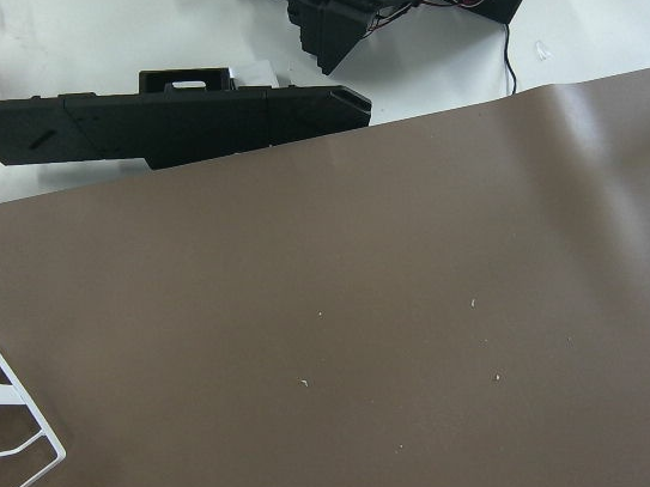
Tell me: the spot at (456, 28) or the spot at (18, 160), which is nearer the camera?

the spot at (18, 160)

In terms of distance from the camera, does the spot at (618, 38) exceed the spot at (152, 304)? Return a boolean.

true

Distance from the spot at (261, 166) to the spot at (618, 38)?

55.1 centimeters

